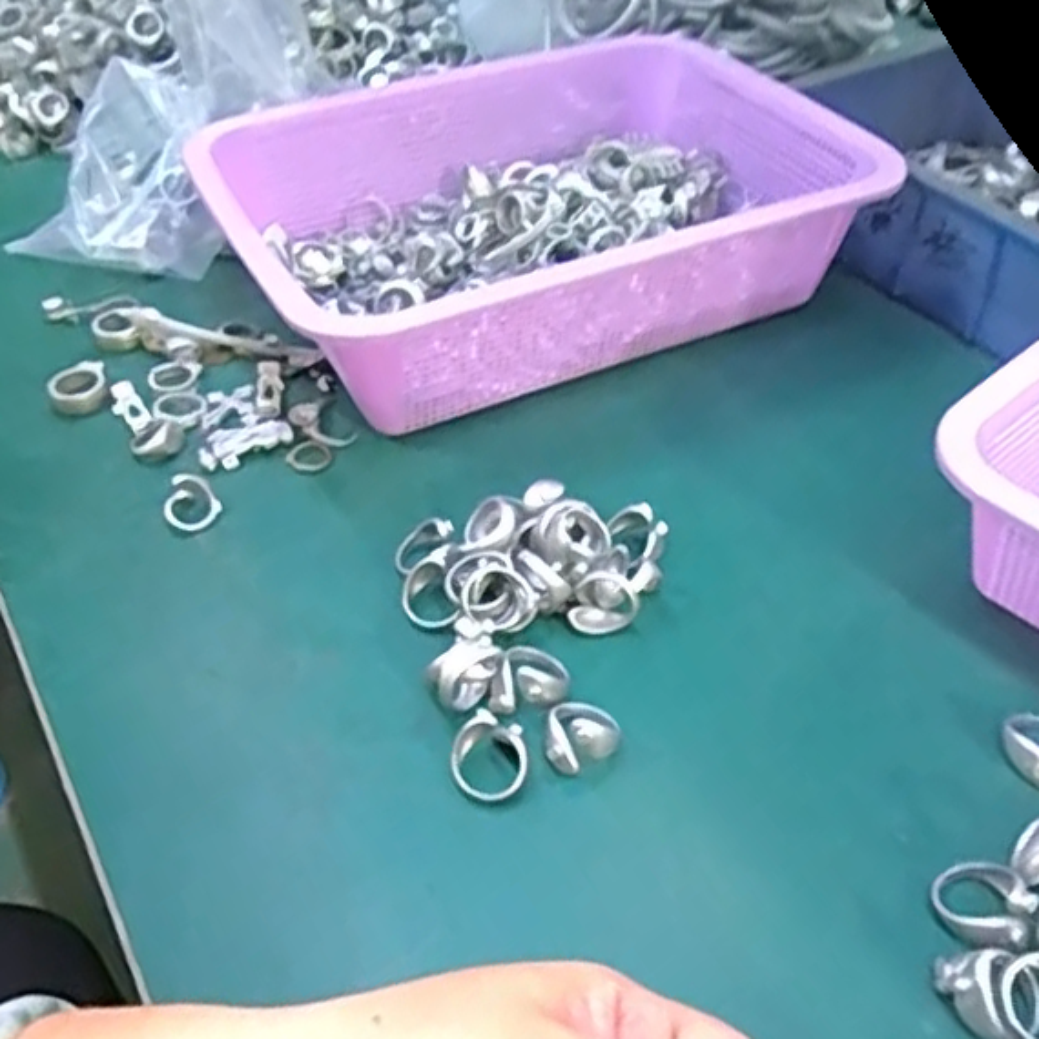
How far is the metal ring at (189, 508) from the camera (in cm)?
44.1
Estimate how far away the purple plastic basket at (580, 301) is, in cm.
53.7
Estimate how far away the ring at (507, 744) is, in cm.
34.2
